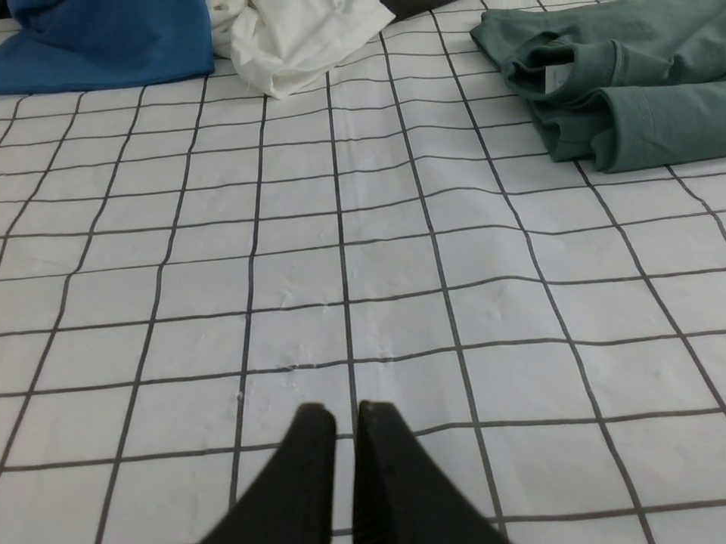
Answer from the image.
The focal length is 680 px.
is the surface at (165, 243) behind the surface at (184, 166) depth-wise
(Y/N) N.
does the camera sit more than 0.13 metres from the surface at (648, 425)
(Y/N) Y.
Q: distance between the surface at (582, 136) and the surface at (648, 425)? 0.202 metres.
Between the surface at (339, 85) and the surface at (184, 166), what's the distance? 0.147 metres.
Camera distance of the surface at (339, 85)? 0.525 metres.
the surface at (266, 49) or the surface at (102, 177) nearer to camera The surface at (102, 177).
From the camera, how far is the surface at (582, 136)? 0.414 metres.
